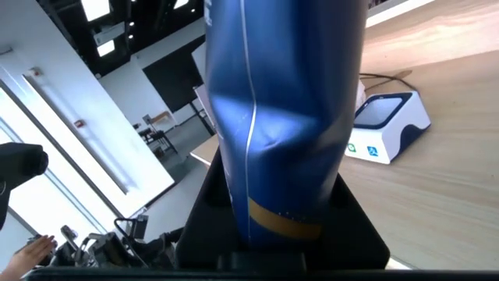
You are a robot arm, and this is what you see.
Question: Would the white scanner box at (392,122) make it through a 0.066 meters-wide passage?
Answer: No.

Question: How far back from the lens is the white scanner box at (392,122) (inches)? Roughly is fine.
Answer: 15 inches.

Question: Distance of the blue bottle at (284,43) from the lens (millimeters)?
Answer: The depth is 44 millimeters.

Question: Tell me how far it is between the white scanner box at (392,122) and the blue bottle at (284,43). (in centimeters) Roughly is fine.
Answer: Somewhere around 39 centimeters.

